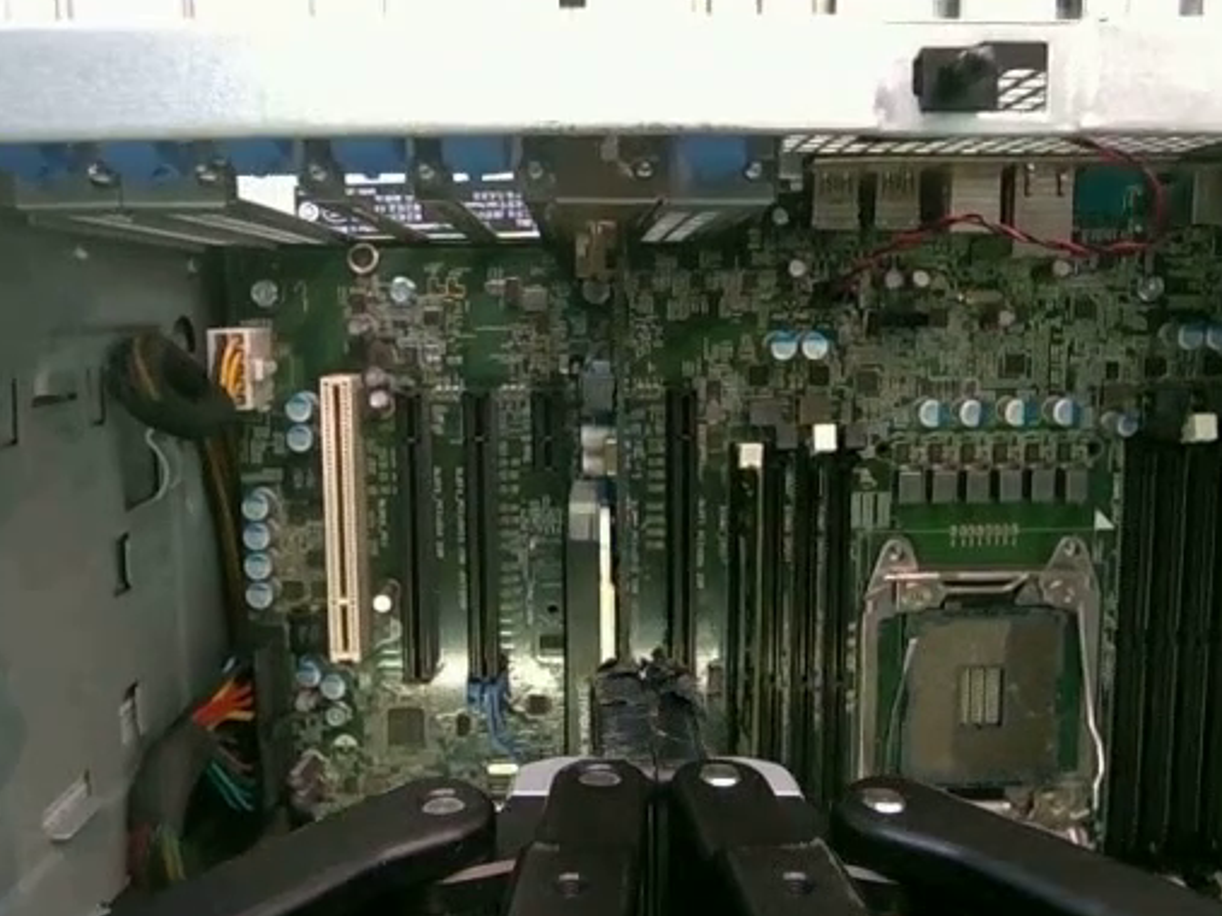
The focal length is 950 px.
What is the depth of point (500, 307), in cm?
28.8
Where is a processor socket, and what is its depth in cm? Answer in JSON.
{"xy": [989, 680], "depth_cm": 30.0}
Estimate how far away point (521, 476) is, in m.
0.293
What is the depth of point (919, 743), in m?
0.301
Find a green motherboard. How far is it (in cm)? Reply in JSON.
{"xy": [791, 519], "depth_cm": 29.3}
